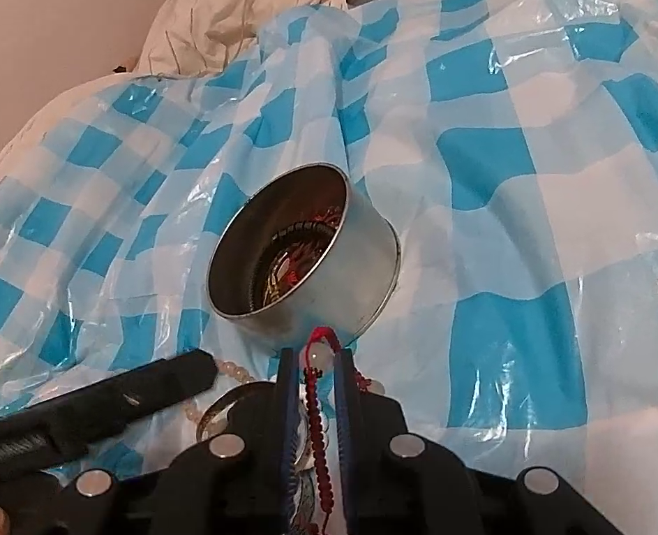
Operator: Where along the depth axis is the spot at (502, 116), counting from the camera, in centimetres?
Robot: 22.8 centimetres
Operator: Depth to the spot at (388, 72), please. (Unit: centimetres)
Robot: 32.5 centimetres
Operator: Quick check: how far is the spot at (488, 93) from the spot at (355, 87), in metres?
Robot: 0.133 metres
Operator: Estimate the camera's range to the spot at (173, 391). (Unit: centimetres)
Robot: 15.0 centimetres
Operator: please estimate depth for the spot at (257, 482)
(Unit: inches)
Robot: 2.9 inches
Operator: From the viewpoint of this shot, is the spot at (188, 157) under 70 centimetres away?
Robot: yes
